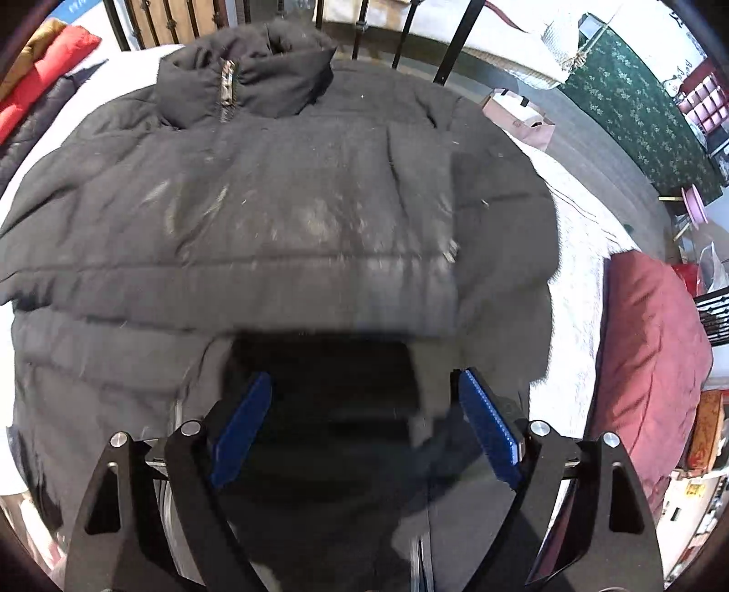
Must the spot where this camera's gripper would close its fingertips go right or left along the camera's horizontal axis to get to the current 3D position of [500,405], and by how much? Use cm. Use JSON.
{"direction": "right", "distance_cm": 4.6}

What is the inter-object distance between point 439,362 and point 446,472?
0.070 meters

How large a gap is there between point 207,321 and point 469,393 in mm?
122

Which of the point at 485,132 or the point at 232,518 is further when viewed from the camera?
the point at 485,132

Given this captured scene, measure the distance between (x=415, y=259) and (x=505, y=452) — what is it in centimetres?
9.1

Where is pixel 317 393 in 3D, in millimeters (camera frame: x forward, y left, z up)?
(126, 20, -44)

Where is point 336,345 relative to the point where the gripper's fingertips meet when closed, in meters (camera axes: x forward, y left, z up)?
(0.000, 0.012, 0.015)

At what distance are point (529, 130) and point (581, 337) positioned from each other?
2.426 ft

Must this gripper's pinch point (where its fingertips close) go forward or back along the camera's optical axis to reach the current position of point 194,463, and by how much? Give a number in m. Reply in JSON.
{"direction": "back", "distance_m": 0.075}

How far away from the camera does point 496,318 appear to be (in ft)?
0.439

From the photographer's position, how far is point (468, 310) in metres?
0.137

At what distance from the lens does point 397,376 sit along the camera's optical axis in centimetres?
12.9

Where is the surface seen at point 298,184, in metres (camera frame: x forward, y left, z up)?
(0.132, 0.031, 0.059)

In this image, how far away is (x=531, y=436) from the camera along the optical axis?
64 millimetres

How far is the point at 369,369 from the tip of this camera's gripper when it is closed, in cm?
0.5

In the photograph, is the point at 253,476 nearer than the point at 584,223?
Yes

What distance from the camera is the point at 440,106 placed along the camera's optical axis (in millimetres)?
172

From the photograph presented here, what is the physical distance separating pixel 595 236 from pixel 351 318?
28.5 centimetres

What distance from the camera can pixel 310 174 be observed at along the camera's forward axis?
133mm

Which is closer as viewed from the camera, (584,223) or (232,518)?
(232,518)

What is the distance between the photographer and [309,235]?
0.126 meters

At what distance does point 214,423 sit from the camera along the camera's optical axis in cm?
7.2

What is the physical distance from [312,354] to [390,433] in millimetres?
56

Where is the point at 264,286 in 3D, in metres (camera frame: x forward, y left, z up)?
(0.126, 0.044, 0.006)

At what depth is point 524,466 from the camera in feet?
0.191
